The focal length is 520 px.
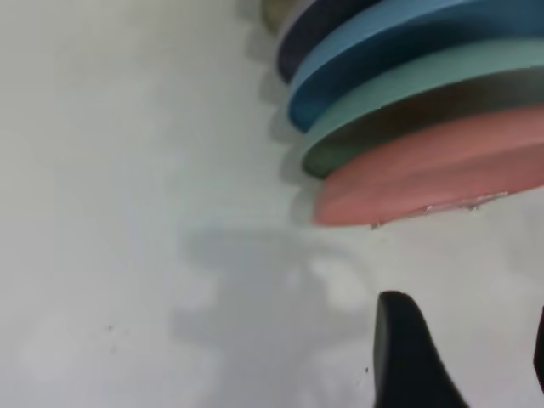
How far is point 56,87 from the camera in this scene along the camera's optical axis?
0.469m

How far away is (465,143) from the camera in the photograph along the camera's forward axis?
0.257m

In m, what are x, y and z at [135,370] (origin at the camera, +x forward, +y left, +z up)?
(0.444, 0.120, -0.136)

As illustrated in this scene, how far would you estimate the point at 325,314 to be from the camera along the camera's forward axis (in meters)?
0.445

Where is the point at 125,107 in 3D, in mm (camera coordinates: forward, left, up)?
(467, 136, 92)

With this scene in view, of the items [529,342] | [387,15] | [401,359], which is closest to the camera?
[401,359]

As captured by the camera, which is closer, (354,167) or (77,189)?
(354,167)

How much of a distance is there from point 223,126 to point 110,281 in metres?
0.168

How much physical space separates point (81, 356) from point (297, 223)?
21.6 centimetres

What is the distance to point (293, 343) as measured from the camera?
1.455ft

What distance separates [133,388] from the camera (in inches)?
17.43

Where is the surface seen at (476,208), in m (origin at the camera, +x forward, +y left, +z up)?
(0.451, -0.171, 0.001)

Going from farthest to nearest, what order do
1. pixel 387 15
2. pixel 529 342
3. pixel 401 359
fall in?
pixel 529 342, pixel 387 15, pixel 401 359

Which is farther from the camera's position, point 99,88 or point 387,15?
point 99,88

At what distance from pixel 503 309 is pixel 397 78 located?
25.8 cm

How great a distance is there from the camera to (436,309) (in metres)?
0.443

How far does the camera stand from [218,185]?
45.9 centimetres

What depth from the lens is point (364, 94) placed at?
0.293m

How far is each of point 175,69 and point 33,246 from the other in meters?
0.199

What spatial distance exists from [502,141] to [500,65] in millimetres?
39

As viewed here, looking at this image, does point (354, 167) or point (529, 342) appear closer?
point (354, 167)

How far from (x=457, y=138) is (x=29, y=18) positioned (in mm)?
406

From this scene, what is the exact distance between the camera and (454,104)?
32.6 centimetres
